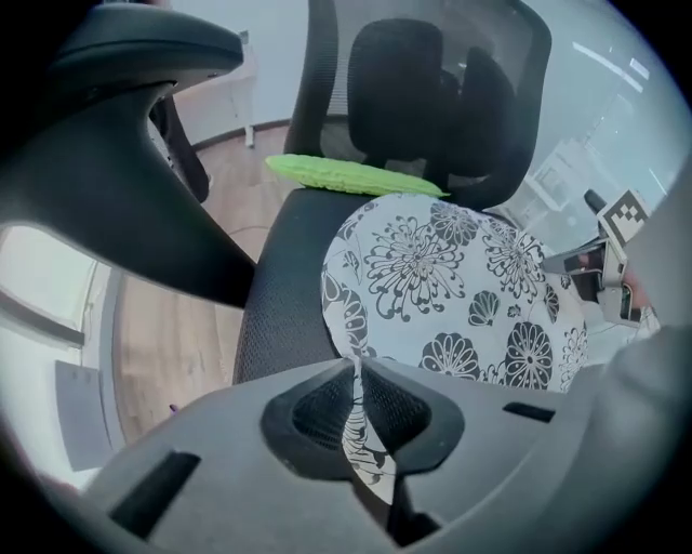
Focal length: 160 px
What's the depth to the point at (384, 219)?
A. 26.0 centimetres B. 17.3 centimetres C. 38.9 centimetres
B.
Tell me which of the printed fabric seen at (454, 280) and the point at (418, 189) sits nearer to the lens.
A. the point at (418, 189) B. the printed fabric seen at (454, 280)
B.
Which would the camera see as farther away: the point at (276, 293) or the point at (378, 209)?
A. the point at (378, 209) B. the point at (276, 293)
A.
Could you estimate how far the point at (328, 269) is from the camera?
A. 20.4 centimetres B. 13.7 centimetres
B.
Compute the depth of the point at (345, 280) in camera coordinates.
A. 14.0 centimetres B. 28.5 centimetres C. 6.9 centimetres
A.
